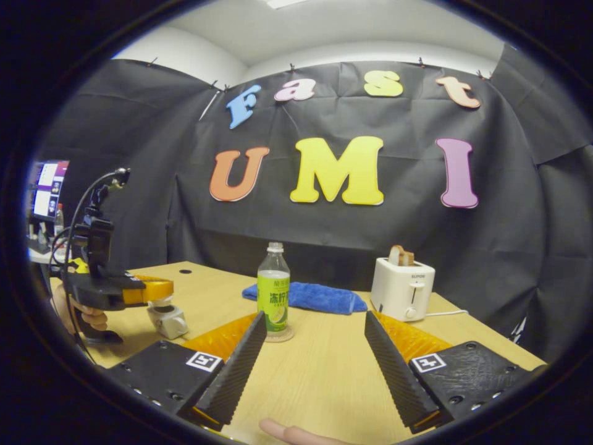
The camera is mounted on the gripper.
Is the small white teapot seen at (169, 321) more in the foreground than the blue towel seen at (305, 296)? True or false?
True

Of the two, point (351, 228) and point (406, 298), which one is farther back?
Point (351, 228)

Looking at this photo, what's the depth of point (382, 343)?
9.0 centimeters

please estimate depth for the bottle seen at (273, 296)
33.9 centimeters

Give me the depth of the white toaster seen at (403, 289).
38.3 centimeters

